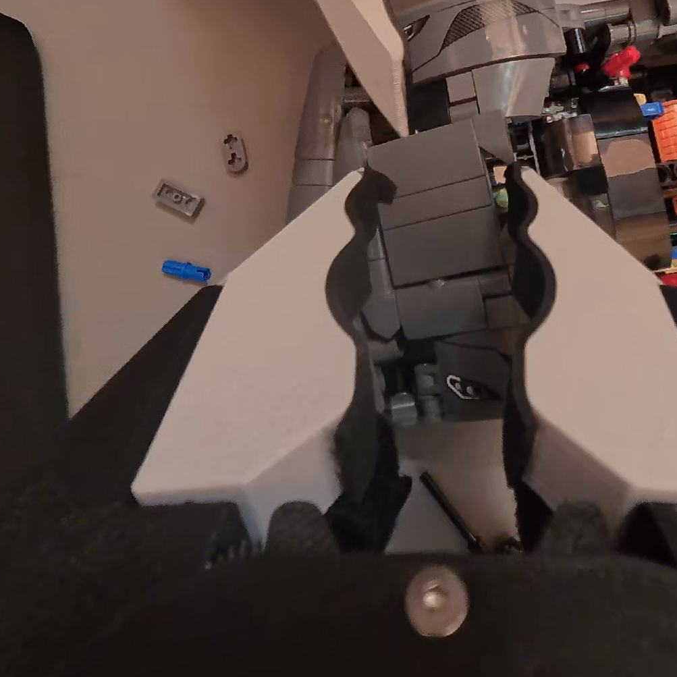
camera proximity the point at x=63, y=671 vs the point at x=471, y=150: point at x=63, y=671
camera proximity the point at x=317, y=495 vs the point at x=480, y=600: point at x=480, y=600
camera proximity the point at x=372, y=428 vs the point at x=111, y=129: point at x=372, y=428
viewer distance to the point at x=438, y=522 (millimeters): 197
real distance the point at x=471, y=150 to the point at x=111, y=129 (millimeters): 142
